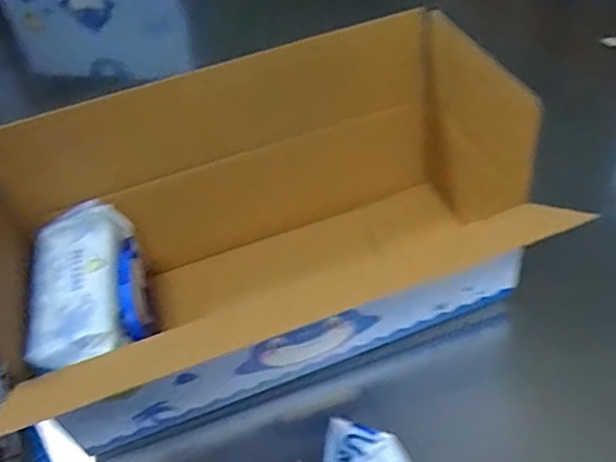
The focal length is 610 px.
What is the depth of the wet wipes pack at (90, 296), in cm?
49.9
